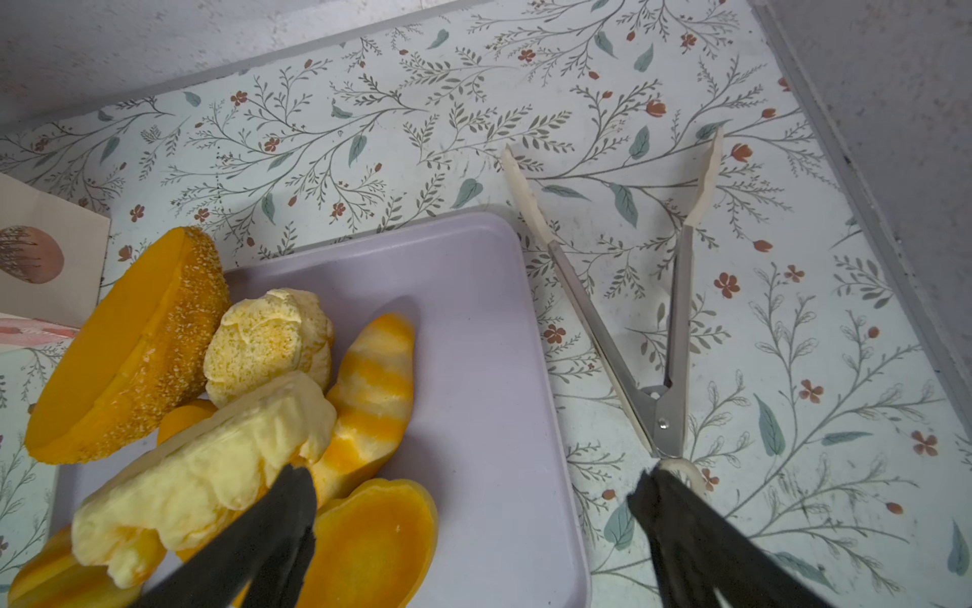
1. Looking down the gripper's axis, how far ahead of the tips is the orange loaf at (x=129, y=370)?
approx. 11.0 centimeters
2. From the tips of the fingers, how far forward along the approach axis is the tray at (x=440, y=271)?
approx. 19.1 centimeters
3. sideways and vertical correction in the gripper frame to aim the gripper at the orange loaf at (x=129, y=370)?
left 21.8 centimeters, down 4.7 centimeters
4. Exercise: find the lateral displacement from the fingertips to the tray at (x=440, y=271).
left 3.1 centimeters
